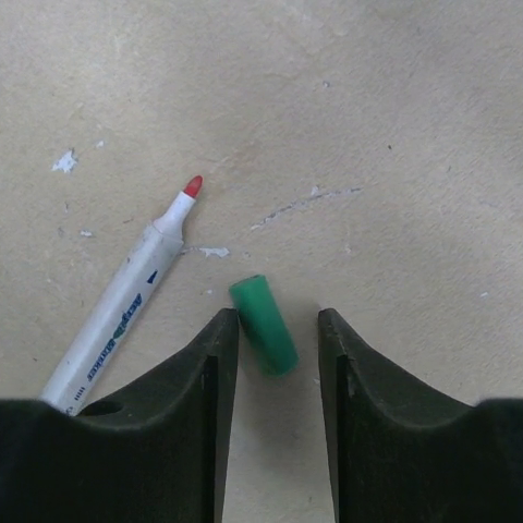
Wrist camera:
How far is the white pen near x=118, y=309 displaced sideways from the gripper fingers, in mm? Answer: That's 48 mm to the left.
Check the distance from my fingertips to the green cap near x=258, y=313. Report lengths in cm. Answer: The fingertips are 0.7 cm from the green cap near x=258, y=313.
